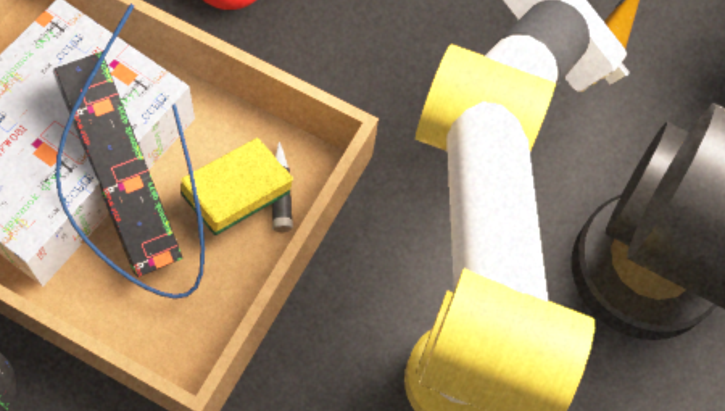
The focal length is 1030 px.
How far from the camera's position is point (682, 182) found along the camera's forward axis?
553 millimetres

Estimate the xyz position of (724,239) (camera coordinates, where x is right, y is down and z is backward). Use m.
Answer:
(0.190, 0.018, -0.552)

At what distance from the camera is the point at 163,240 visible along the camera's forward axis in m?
0.889

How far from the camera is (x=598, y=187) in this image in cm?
98.6

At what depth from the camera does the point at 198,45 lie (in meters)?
0.945

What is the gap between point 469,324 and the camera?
0.546m

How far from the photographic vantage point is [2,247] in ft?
2.858

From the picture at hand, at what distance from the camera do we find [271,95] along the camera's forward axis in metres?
0.958

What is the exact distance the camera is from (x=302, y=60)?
102.1 cm

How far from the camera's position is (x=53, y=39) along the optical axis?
0.935 meters

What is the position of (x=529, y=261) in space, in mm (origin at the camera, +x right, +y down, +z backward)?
(95, 32, -593)
